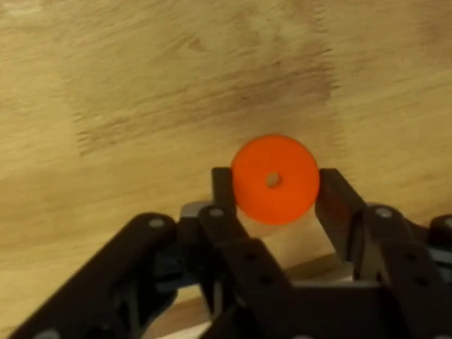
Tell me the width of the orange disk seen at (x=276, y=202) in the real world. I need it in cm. Approximately 3.4cm.
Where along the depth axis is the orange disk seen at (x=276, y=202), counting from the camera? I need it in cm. Its depth is about 15.6cm.
